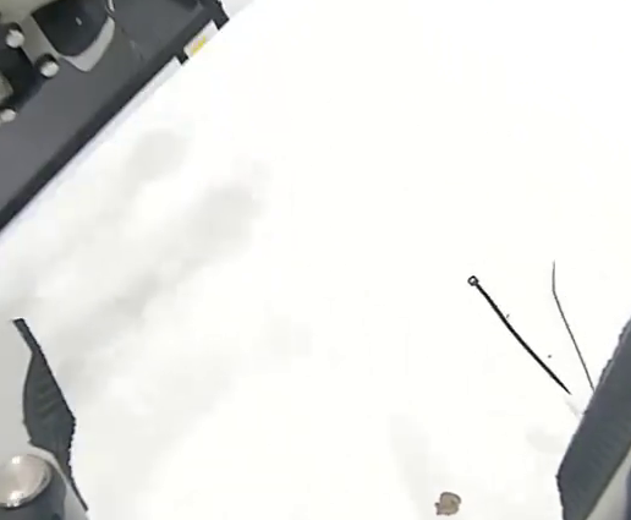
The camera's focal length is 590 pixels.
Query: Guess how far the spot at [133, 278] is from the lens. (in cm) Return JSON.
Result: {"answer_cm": 44.1}
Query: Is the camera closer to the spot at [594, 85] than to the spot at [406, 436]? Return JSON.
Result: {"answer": false}
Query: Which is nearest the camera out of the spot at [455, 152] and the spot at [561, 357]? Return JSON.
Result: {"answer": "spot at [561, 357]"}
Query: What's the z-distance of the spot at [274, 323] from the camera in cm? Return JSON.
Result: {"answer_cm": 38.4}
